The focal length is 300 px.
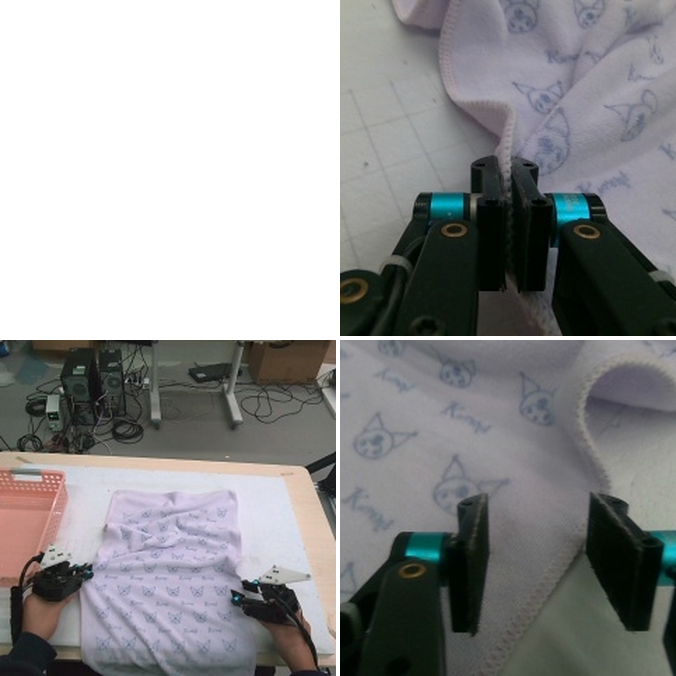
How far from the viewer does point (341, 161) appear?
117 mm

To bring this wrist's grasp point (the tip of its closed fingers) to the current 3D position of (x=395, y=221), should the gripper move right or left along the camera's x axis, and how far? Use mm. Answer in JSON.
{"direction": "left", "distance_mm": 38}

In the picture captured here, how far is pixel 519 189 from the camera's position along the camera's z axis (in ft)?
0.28

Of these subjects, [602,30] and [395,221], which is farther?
[602,30]

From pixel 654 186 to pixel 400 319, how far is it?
4.40 inches

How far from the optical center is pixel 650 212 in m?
0.12

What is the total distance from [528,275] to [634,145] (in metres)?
0.09

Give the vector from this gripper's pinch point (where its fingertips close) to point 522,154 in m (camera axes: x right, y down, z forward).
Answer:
(0.009, -0.013, 0.004)

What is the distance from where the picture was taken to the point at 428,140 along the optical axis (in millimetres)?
133

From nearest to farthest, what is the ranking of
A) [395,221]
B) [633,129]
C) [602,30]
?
[395,221]
[633,129]
[602,30]

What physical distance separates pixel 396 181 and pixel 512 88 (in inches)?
2.93

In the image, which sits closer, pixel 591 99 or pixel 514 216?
pixel 514 216

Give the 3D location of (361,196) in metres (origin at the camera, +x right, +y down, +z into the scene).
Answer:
(-0.056, 0.011, 0.111)

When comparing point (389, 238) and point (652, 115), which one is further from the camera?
point (652, 115)

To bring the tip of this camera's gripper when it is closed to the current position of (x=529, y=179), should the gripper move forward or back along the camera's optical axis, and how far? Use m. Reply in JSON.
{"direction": "back", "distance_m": 0.026}

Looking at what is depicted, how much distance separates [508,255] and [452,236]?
2.6 centimetres

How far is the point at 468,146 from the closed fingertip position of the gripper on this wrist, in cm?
3.1

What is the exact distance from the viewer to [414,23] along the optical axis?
0.17 m

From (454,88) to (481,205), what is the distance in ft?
0.29

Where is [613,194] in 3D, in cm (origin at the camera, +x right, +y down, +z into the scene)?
(4.0, 1.0, 12.2)

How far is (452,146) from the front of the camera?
13.5 cm

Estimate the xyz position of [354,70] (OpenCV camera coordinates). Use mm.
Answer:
(-78, -50, 146)

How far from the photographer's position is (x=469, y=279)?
0.181 ft

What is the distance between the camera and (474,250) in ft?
0.21

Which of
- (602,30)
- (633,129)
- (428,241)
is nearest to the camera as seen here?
(428,241)

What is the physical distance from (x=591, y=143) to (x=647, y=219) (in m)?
0.04

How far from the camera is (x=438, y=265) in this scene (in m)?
0.06
